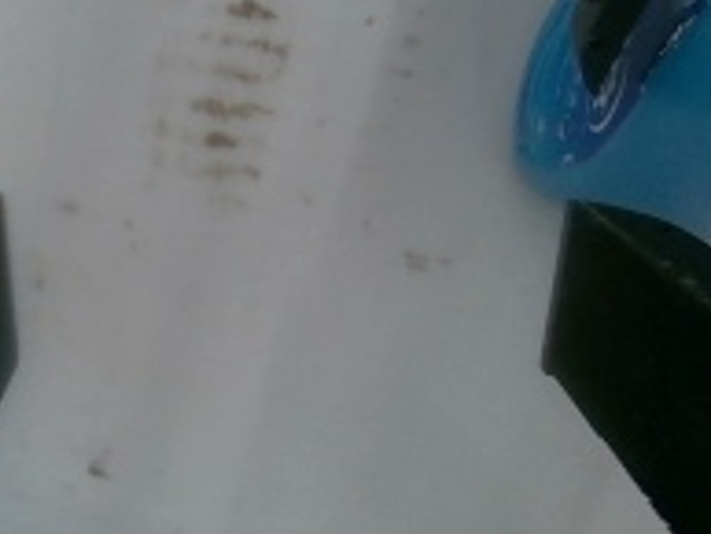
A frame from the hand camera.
depth of the spot at pixel [473, 138]
Answer: 11.0 inches
depth of the spot at pixel [580, 97]
Answer: 8.6 inches
depth of the spot at pixel [517, 127]
Answer: 10.6 inches
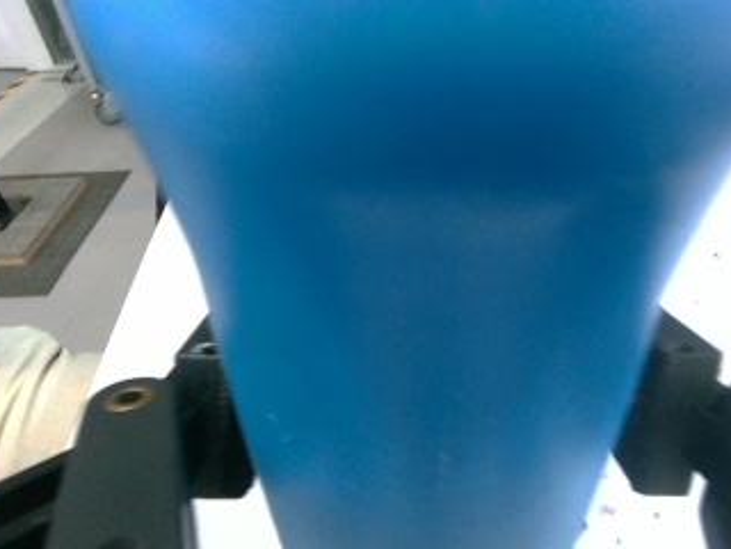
depth of the bottle at [421, 255]
Answer: 1.7 inches
depth of the spot at pixel [629, 259]
Answer: 1.8 inches
depth of the spot at pixel [352, 488]
Answer: 2.5 inches
